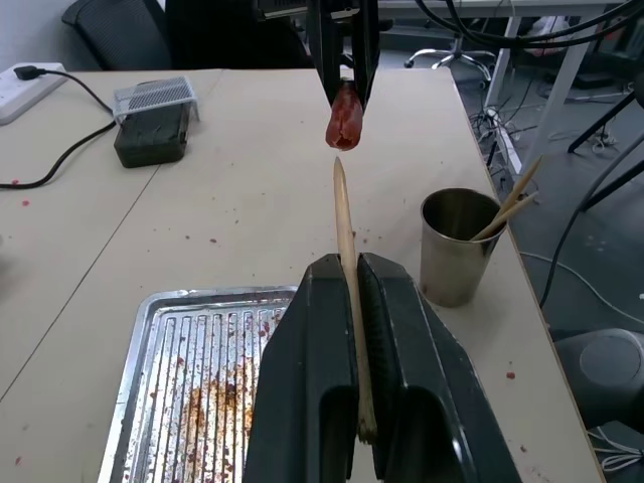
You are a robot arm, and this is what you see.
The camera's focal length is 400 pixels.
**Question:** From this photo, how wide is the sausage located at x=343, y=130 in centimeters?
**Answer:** 1.6 centimetres

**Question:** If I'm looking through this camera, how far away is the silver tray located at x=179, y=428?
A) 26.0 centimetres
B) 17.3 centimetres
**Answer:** A

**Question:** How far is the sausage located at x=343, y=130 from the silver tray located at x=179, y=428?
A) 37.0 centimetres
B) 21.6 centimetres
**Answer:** B

